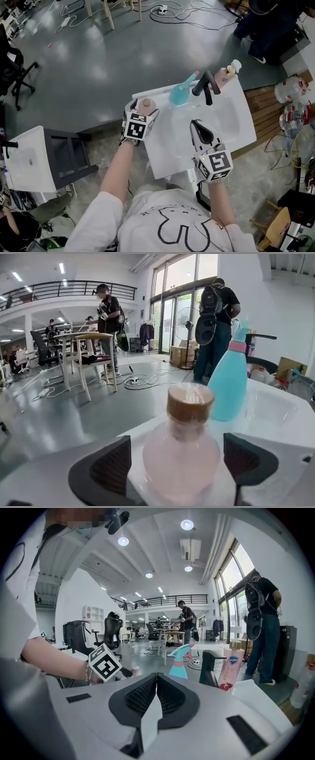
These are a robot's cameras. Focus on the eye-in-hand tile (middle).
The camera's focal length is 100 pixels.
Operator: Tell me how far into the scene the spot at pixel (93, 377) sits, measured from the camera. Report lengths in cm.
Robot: 188.2 centimeters
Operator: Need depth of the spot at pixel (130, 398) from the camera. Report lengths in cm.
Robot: 123.4 centimeters
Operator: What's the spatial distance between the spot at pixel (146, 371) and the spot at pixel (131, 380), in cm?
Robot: 64.4 centimeters
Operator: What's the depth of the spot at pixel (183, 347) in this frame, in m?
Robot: 2.590 meters
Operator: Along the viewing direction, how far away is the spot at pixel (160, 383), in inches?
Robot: 64.5 inches
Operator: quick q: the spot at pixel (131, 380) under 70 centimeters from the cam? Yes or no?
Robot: No
